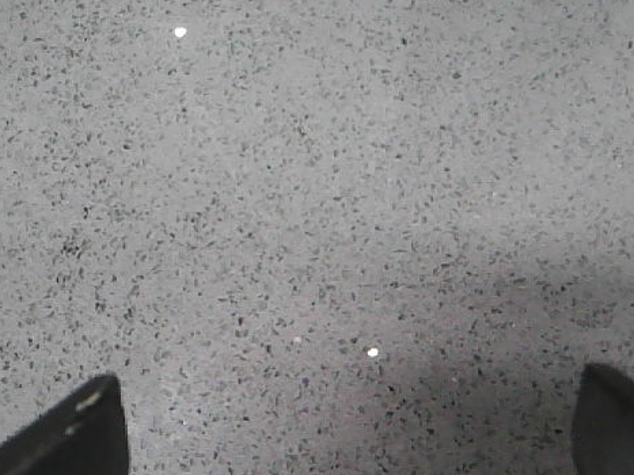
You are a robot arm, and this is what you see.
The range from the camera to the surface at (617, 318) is 246 millimetres.
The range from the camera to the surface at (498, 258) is 255 millimetres.
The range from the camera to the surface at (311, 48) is 286 millimetres.
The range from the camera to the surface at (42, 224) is 269 millimetres.
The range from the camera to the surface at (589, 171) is 263 millimetres.
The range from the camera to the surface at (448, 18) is 286 millimetres.
